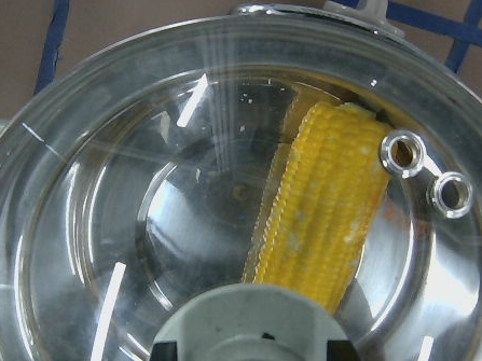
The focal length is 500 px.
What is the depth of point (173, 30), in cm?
18.1
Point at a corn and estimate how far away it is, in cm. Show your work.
Location: (333, 182)
Edges: (279, 186), (372, 219)
Size in pixels = sqrt((372 - 279)^2 + (219 - 186)^2) = 99 px
Physical size: about 4.7 cm
Depth = focal length * physical size / size in pixels = 500 * 4.7 / 99 = 23.7 cm
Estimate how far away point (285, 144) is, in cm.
28.4
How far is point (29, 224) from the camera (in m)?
0.212
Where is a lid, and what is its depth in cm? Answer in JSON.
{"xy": [110, 207], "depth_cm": 27.5}
